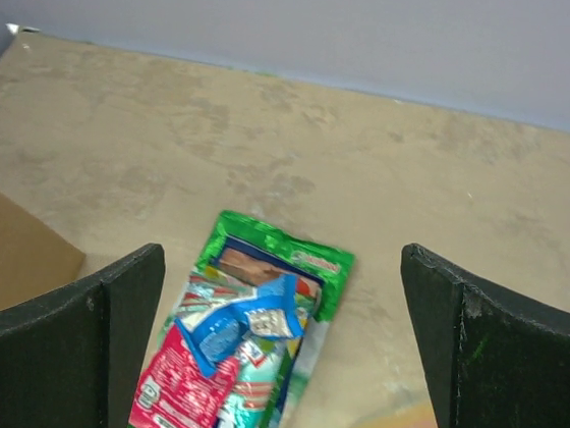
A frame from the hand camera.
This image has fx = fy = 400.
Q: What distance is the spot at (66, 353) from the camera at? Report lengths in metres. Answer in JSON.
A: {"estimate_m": 0.083}
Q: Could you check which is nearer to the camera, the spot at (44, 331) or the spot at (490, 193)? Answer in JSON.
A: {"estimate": "spot at (44, 331)"}
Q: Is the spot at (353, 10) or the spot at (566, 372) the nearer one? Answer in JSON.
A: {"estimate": "spot at (566, 372)"}
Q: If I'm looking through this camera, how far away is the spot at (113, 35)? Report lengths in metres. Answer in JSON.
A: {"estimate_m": 0.694}
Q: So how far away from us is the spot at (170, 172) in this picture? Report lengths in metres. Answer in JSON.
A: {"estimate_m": 0.587}
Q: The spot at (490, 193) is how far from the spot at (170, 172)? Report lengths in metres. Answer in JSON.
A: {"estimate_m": 0.457}
